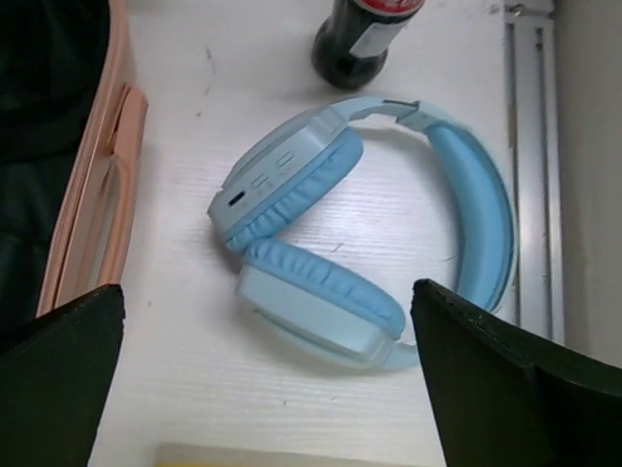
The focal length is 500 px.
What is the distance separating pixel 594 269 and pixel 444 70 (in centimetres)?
21.3

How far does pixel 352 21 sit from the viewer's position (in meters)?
0.327

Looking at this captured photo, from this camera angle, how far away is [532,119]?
1.545ft

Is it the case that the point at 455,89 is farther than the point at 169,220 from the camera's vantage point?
Yes

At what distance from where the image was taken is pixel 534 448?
0.259 feet

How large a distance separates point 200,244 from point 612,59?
37.7 centimetres

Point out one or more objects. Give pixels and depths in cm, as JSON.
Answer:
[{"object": "white table", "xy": [195, 62], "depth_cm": 39.9}, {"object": "pink suitcase", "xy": [88, 200], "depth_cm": 25.7}, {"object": "silver slotted metal rail", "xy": [530, 150], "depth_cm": 46.5}]

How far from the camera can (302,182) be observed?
307 millimetres

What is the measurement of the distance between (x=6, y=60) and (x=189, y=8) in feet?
0.485

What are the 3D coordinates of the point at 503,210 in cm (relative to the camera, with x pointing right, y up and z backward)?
(14.6, 1.8, -38.4)

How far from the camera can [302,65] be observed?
0.416m

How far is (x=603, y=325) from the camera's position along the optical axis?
0.415m

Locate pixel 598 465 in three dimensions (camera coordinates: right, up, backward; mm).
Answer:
(36, -29, -63)

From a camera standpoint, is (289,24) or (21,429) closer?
(21,429)

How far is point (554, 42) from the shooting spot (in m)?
0.495

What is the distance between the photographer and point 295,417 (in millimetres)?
368

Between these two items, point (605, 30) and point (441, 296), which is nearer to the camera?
point (441, 296)

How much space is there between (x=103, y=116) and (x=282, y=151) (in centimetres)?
10.5
